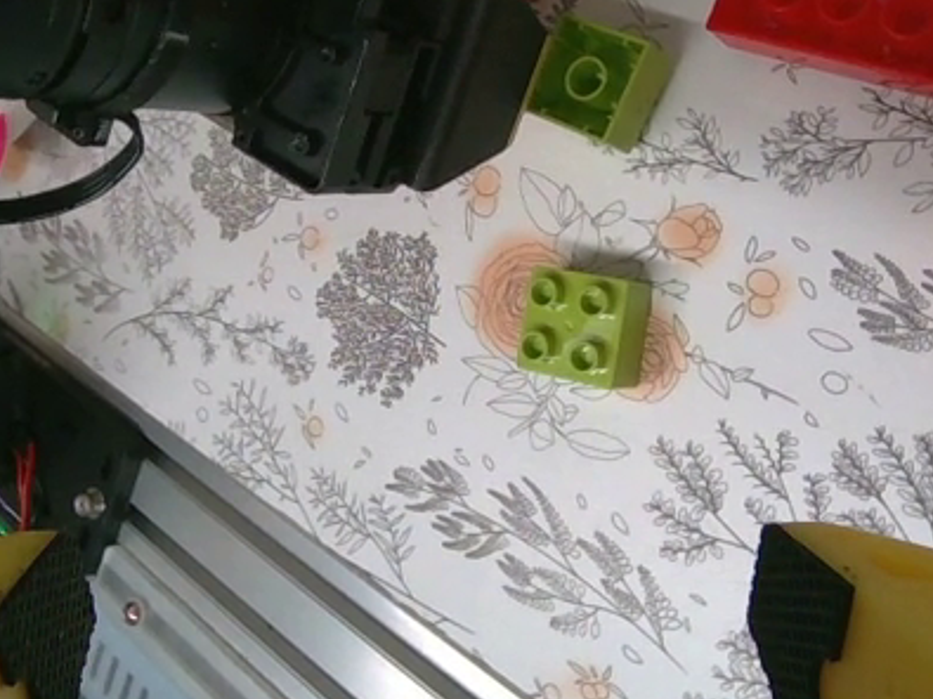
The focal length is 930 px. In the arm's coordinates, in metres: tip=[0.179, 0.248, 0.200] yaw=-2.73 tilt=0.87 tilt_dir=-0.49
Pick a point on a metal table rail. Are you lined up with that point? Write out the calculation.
Metal table rail: at (334, 596)
Going straight down, the gripper lands at: (844, 463)
Gap right in the picture ≈ -0.177 m
Gap up in the picture ≈ -0.049 m
Picture right, in the arm's axes = (cos(yaw), sin(yaw)) = (cos(-2.73), sin(-2.73)) = (-0.916, -0.400)
Picture up, in the arm's axes = (-sin(yaw), cos(yaw)) = (0.400, -0.916)
Move = gap right · picture right + gap up · picture up = -0.177 · (-0.916, -0.400) + (-0.049) · (0.400, -0.916) = (0.143, 0.116) m
New position = tip + move = (0.179, 0.248) + (0.143, 0.116) = (0.322, 0.364) m
Distance to move = √(0.143² + 0.116²) = 0.184 m
Lined up (within 0.02 m)? 0.184 ≥ 0.02, so no
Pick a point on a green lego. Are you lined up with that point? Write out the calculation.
Green lego: at (586, 324)
Going straight down, the gripper lands at: (844, 463)
Gap right in the picture ≈ -0.061 m
Gap up in the picture ≈ 0.040 m
Picture right, in the arm's axes = (cos(yaw), sin(yaw)) = (cos(-2.73), sin(-2.73)) = (-0.916, -0.400)
Picture up, in the arm's axes = (-sin(yaw), cos(yaw)) = (0.400, -0.916)
Move = gap right · picture right + gap up · picture up = -0.061 · (-0.916, -0.400) + 0.040 · (0.400, -0.916) = (0.072, -0.012) m
New position = tip + move = (0.179, 0.248) + (0.072, -0.012) = (0.251, 0.236) m
Distance to move = √(0.072² + (-0.012)²) = 0.073 m
Lined up (within 0.02 m)? 0.073 ≥ 0.02, so no
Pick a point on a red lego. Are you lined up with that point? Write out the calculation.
Red lego: at (860, 8)
Going straight down, the gripper lands at: (844, 463)
Gap right in the picture ≈ 0.022 m
Gap up in the picture ≈ 0.113 m
Picture right, in the arm's axes = (cos(yaw), sin(yaw)) = (cos(-2.73), sin(-2.73)) = (-0.916, -0.400)
Picture up, in the arm's axes = (-sin(yaw), cos(yaw)) = (0.400, -0.916)
Move = gap right · picture right + gap up · picture up = 0.022 · (-0.916, -0.400) + 0.113 · (0.400, -0.916) = (0.025, -0.112) m
New position = tip + move = (0.179, 0.248) + (0.025, -0.112) = (0.204, 0.136) m
Distance to move = √(0.025² + (-0.112)²) = 0.115 m
Lined up (within 0.02 m)? 0.115 ≥ 0.02, so no
